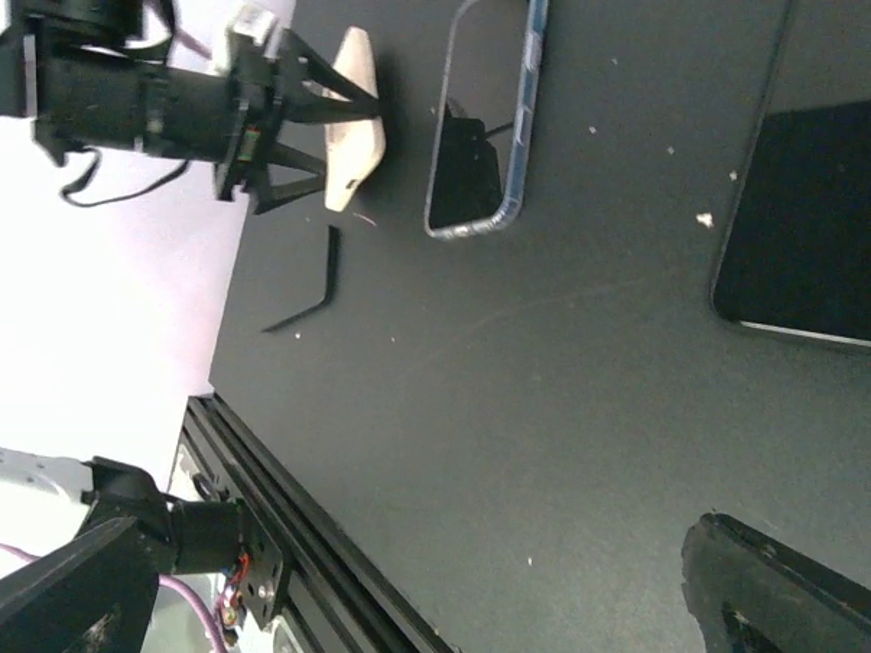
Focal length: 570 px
* **L/R of the phone at pixel x=497, y=35 w.r.t. gripper:** Right.
* **fingertips to the phone at pixel x=497, y=35 along approach axis:** 299 mm.
* **wrist-cam vertical offset from the gripper axis to the phone at pixel x=497, y=35:** 93 mm up.
